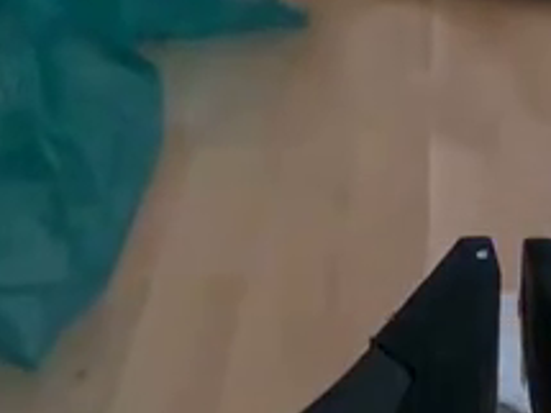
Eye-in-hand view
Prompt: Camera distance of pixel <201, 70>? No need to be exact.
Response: 0.51m

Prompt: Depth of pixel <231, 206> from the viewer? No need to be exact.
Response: 0.44m

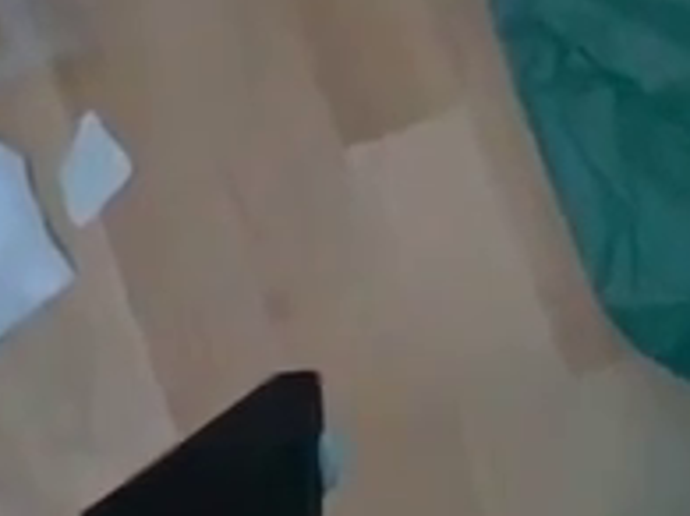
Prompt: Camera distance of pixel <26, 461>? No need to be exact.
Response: 0.40m

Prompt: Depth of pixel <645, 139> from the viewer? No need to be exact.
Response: 0.37m

